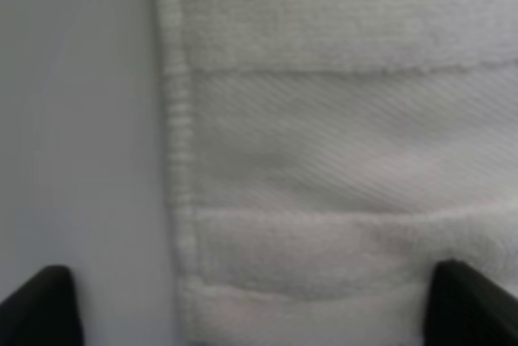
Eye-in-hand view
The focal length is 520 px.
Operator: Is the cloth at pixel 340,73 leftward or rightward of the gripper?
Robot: It's right for the cloth at pixel 340,73.
